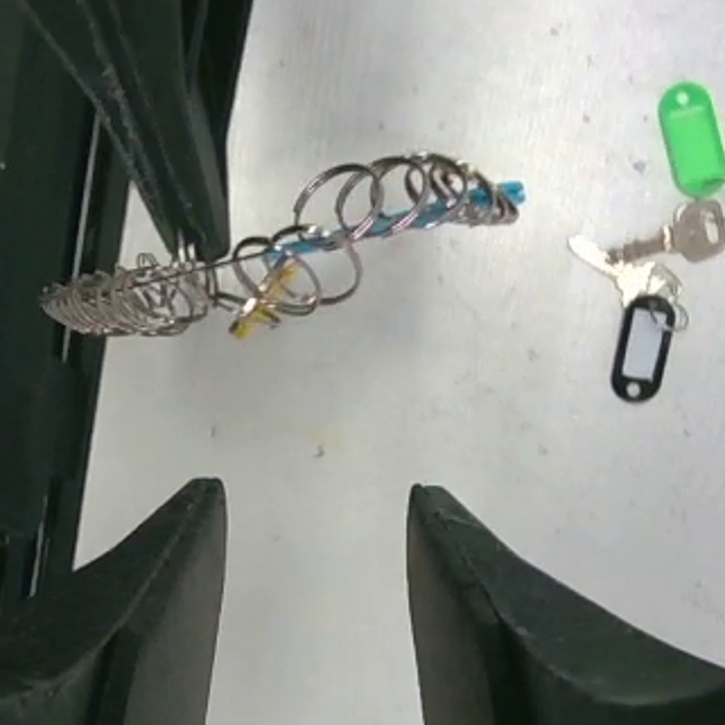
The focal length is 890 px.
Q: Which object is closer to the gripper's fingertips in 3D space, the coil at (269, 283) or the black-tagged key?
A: The coil.
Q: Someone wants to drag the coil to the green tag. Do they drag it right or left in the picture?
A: Right.
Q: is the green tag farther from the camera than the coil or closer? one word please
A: Farther.
